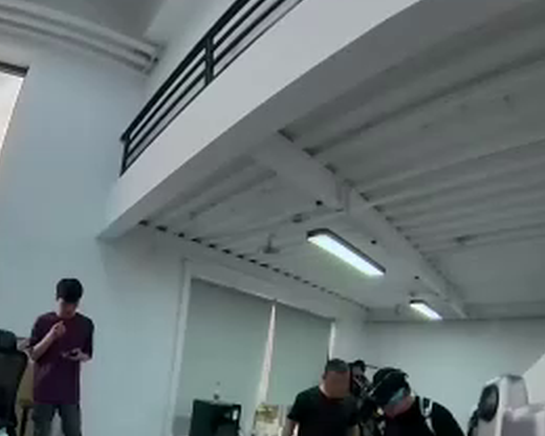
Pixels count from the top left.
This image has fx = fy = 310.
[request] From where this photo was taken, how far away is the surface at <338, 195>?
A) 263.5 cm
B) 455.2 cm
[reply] A)
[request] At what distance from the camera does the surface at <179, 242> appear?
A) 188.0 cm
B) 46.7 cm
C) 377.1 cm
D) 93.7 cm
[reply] C)
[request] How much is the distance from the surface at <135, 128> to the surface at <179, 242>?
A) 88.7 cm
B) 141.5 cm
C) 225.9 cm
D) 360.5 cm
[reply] B)
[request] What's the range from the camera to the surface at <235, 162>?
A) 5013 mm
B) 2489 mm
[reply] B)
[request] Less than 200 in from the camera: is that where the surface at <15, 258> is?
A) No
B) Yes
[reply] B)
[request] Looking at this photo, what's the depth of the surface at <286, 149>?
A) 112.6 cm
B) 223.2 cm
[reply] B)
